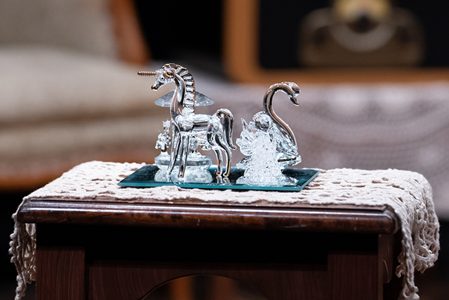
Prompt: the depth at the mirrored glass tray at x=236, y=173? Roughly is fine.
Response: 1027 millimeters.

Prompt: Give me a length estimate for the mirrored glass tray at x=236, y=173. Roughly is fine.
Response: 190 millimeters.

